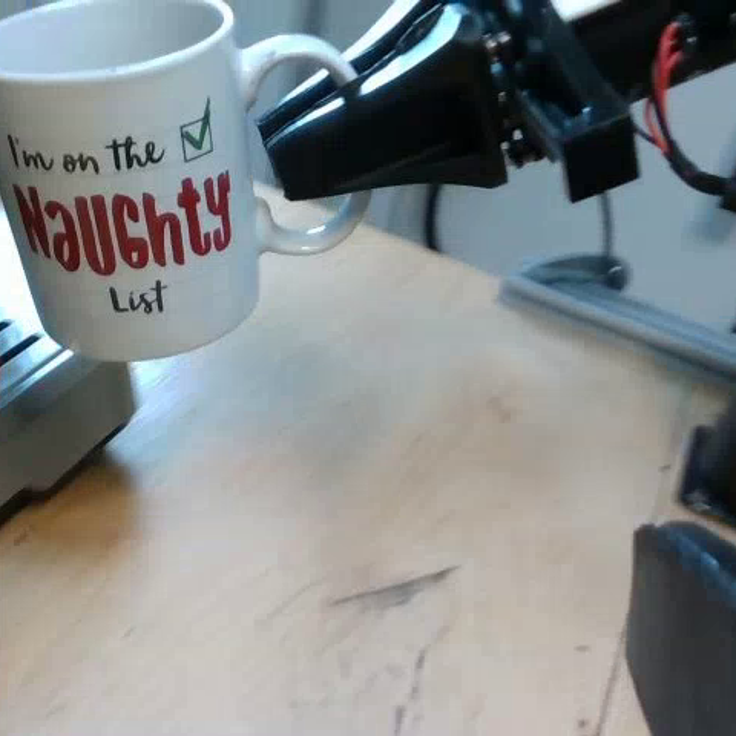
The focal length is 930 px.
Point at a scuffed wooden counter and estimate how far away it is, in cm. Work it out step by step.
Position in the image: (400, 460)
Opposite edges: (75, 481), (673, 481)
Span in the image = 673 - 75 = 598 px
Real span: about 31.2 cm
Distance = focal length * real span / span in the image = 930 * 31.2 / 598 = 48.5 cm
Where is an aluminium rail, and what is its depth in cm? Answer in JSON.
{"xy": [623, 315], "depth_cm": 60.3}
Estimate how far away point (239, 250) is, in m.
0.308
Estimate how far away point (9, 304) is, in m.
0.417
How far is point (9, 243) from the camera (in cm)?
57.2
